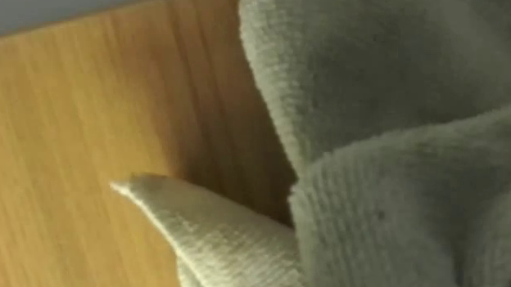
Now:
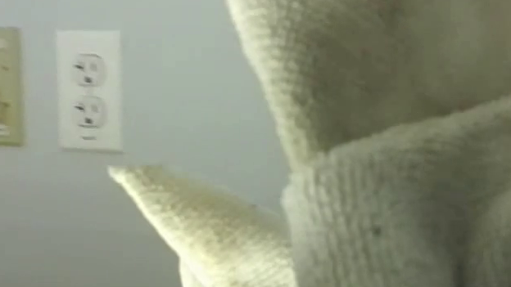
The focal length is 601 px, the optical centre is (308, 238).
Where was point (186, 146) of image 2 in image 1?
out of view
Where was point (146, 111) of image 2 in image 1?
out of view
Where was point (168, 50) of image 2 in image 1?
out of view
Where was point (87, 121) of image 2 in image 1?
out of view
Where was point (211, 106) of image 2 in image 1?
out of view
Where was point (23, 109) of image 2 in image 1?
out of view
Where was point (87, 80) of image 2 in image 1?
out of view
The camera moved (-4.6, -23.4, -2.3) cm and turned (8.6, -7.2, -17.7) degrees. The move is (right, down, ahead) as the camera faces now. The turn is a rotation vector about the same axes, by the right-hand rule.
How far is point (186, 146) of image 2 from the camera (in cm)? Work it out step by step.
In image 1: out of view, so can't triangulate
Depth ≈ 57.7 cm
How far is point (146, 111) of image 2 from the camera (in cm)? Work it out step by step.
In image 1: out of view, so can't triangulate
Depth ≈ 57.9 cm
